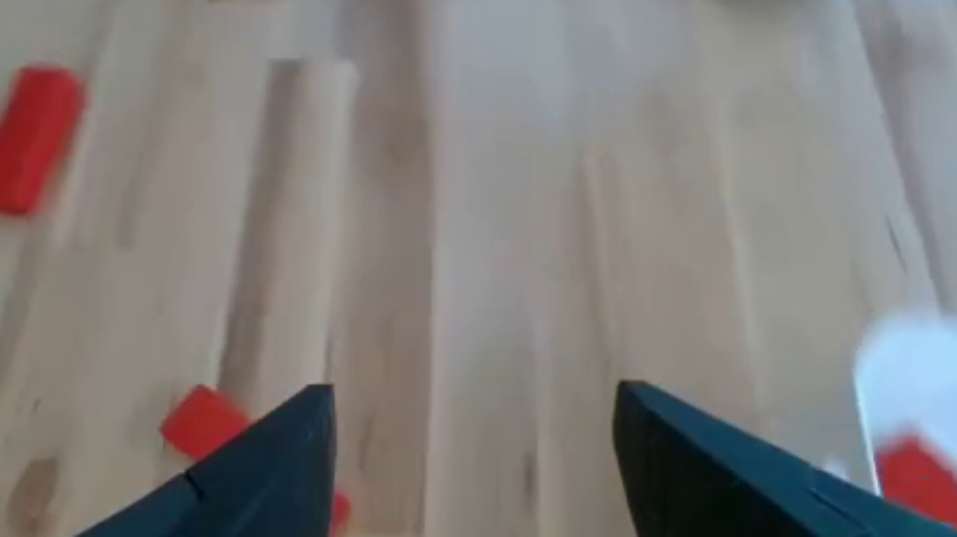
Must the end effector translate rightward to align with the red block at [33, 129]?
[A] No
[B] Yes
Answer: A
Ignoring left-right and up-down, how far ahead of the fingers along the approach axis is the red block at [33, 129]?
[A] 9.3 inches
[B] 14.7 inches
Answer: A
